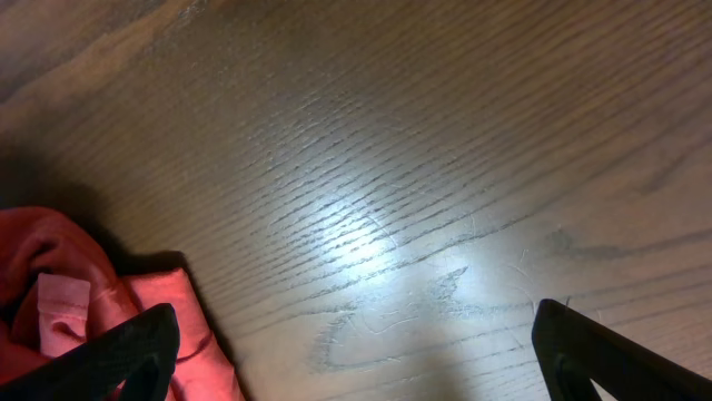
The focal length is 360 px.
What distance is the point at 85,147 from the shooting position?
0.19 m

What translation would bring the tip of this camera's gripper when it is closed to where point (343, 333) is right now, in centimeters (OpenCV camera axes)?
(-0.6, 5.3, 14.2)

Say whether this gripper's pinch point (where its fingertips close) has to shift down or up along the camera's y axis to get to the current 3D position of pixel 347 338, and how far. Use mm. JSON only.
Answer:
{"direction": "down", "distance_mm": 57}

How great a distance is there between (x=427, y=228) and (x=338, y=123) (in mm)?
76

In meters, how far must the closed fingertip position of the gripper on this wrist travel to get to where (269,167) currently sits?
0.12

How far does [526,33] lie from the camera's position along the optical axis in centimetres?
15.7

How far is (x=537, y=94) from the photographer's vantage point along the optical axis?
167 mm

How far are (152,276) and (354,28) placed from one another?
0.584 feet

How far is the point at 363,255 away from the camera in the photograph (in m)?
0.21

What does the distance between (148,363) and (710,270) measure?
276mm

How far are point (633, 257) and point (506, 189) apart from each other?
3.45 inches

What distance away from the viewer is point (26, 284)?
200 mm

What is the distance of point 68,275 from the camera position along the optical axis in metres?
0.20

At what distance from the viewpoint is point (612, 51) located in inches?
6.22

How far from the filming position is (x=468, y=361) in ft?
0.79

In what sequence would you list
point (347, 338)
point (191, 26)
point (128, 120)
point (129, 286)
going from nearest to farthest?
point (191, 26) → point (128, 120) → point (129, 286) → point (347, 338)

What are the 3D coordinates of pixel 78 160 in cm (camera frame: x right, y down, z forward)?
(-14.9, -2.1, 19.4)

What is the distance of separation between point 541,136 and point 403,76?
7.4 centimetres

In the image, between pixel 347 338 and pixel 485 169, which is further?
pixel 347 338

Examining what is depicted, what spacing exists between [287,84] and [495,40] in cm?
9.6

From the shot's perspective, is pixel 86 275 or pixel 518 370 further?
pixel 518 370

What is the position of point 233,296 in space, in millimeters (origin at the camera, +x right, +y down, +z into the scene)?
(-76, 62, 228)

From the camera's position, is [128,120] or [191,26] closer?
[191,26]

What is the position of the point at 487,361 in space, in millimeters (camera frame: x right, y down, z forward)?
(91, 109, 240)

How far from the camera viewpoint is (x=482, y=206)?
193 mm

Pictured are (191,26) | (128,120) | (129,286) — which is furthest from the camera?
(129,286)

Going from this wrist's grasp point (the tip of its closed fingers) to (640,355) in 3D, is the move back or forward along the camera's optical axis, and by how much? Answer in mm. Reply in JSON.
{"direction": "back", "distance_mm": 29}
